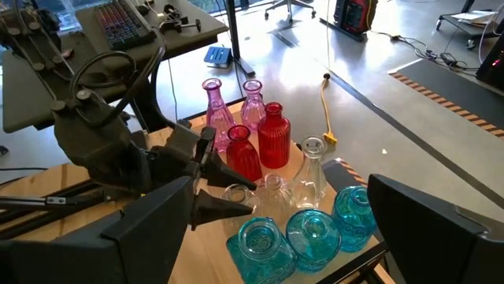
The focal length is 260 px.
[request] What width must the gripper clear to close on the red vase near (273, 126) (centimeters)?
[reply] About 5.5 cm.
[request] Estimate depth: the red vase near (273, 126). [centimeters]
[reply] Approximately 42.9 cm.
